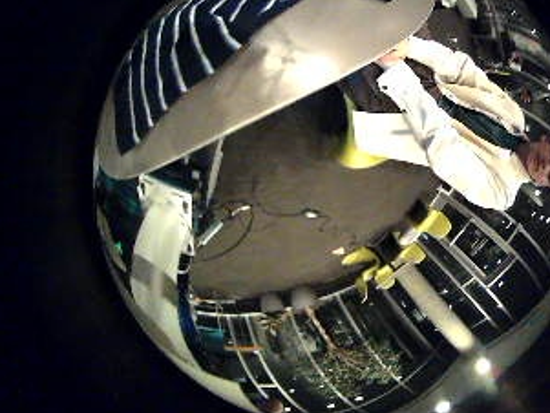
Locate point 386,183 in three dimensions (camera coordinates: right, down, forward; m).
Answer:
(1.224, -0.218, 1.177)

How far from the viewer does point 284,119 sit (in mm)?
772

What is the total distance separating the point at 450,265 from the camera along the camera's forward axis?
52.87 inches

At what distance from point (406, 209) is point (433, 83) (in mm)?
2328

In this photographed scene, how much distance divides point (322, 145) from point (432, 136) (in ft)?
2.600

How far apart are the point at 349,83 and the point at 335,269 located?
2858mm

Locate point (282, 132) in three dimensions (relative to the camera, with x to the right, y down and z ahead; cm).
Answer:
(1.8, -46.4, 82.6)

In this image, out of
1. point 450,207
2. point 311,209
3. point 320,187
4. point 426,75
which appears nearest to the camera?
point 426,75

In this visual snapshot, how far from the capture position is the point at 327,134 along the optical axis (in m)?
0.825

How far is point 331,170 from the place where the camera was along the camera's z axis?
3.372 ft

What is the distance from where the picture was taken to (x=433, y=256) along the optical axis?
5.361 ft

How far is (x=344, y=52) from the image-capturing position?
2.83 inches

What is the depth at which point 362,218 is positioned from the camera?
1520 mm

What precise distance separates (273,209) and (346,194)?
70.5 cm

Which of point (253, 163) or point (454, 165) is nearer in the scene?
point (454, 165)

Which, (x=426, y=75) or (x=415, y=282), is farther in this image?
(x=415, y=282)

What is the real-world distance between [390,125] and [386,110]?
0.176ft

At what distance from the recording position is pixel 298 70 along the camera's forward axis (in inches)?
3.64

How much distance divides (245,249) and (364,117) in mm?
1599

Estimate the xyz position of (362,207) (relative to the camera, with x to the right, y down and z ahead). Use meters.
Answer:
(0.986, 0.047, 1.376)

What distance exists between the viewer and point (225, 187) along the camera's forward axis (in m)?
1.079

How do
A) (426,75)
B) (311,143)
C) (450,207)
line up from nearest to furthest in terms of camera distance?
(426,75)
(311,143)
(450,207)

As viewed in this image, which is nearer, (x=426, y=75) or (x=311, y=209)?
(x=426, y=75)
